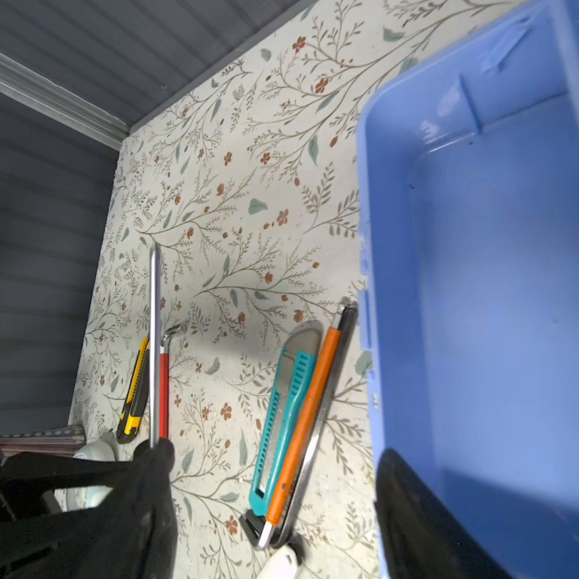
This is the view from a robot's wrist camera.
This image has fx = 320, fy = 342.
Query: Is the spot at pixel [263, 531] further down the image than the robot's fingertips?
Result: Yes.
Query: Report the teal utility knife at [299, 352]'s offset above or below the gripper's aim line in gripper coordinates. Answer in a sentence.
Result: It's 0.087 metres down in the gripper's frame.
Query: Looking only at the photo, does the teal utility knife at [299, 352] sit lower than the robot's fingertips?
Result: No.
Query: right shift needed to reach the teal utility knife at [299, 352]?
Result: Yes.
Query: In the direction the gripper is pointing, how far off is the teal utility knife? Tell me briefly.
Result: Around 0.160 metres to go.
